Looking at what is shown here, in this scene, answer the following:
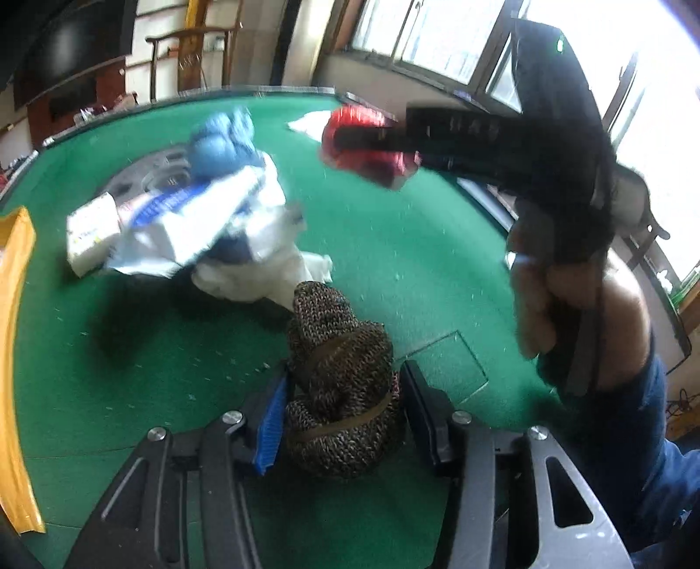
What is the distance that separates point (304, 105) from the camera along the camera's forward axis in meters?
0.480

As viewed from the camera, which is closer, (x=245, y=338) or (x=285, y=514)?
(x=285, y=514)

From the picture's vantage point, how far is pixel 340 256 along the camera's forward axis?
217 mm

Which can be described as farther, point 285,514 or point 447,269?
point 447,269

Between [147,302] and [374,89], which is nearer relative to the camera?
[147,302]

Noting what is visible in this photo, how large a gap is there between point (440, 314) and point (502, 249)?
6.93 inches

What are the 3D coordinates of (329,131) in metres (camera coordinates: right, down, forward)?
(-0.011, -0.107, 0.153)

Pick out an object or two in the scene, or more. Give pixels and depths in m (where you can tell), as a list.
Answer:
- green table (393,245): 0.243 m
- small box (89,231)

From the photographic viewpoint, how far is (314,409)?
95 mm

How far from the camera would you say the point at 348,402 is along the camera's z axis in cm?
9.2

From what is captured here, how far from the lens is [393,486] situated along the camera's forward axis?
12.2 cm

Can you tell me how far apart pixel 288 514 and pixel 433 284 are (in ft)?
0.664

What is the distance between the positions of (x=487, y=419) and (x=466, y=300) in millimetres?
108

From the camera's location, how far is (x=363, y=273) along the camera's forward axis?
0.212 m

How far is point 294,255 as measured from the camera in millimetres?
155

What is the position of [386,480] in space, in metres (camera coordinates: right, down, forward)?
(0.022, 0.102, 0.123)

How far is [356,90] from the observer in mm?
1368

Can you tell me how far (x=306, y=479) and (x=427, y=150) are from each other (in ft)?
0.551
